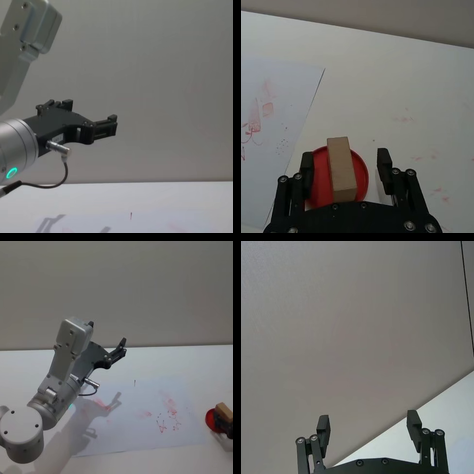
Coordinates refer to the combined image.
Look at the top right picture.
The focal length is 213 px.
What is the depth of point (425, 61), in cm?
32.3
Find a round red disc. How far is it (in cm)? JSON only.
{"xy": [361, 176], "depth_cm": 18.9}
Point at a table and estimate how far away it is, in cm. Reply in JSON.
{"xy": [426, 98], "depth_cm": 27.7}
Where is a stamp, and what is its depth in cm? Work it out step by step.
Location: (341, 168)
Edge pixels: (330, 170), (353, 167)
Size in pixels = sqrt((353 - 330)^2 + (170 - 167)^2) = 23 px
Physical size: about 1.7 cm
Distance from the camera = focal length * physical size / size in pixels = 213 * 1.7 / 23 = 15.7 cm
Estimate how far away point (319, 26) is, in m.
0.362
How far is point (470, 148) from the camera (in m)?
0.236
